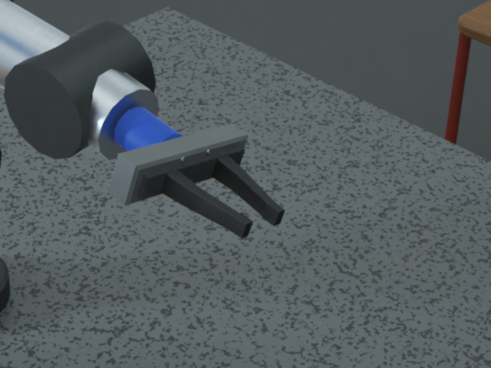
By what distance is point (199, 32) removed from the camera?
6.503 feet

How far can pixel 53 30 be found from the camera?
1144 millimetres

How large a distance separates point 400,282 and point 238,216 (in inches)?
19.12

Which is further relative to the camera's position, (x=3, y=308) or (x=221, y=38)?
(x=221, y=38)

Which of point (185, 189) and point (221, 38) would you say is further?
point (221, 38)

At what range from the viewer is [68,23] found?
358.9 centimetres

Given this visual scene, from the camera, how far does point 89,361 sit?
1.333 meters

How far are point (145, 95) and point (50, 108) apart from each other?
0.089m

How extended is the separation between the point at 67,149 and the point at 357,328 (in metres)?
0.446

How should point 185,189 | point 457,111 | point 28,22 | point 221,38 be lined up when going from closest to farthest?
1. point 185,189
2. point 28,22
3. point 221,38
4. point 457,111

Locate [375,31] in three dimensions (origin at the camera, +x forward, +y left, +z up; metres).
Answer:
(3.587, -0.391, 0.457)

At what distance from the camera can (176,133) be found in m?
1.090

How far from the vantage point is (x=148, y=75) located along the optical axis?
1158 millimetres

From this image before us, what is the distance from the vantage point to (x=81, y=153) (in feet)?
5.500

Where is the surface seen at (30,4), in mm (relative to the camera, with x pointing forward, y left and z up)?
(3684, 664, 553)

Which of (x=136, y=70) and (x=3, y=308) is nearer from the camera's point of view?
(x=136, y=70)

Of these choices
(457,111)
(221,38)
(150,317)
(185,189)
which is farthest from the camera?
(457,111)

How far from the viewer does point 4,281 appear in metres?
1.392

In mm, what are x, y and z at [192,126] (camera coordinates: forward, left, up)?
(1741, 77, 83)

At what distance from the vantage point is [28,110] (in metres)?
1.130

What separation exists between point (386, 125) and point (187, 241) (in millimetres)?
401

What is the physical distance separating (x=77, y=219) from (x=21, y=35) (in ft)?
1.517

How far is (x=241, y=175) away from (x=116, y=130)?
0.125 metres
